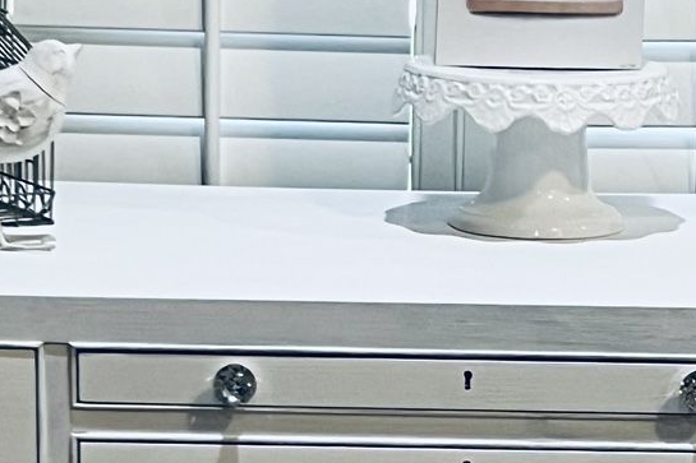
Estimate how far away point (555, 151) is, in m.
2.156
